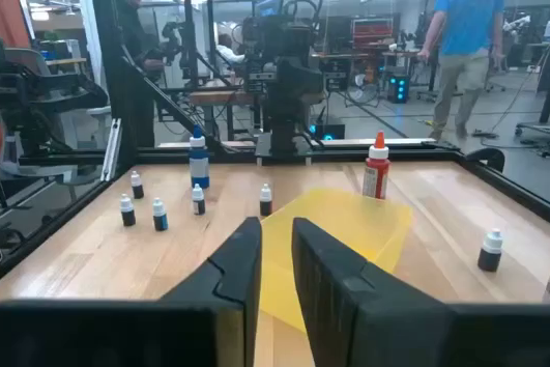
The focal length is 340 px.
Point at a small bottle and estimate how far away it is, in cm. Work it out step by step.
Pixel: (490, 250)
Endpoints: (486, 271), (496, 229)
Size in pixels = √((496 − 486)² + (271 − 229)²) = 43 px
Actual size ≈ 4.7 cm
Distance from the camera = focal length × actual size / size in pixels = 340 × 4.7 / 43 = 37.2 cm
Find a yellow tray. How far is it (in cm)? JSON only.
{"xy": [369, 222], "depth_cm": 40.3}
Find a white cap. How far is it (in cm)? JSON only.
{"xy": [265, 195], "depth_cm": 51.0}
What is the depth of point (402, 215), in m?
0.38
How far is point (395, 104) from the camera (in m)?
4.56
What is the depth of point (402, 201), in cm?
53.8
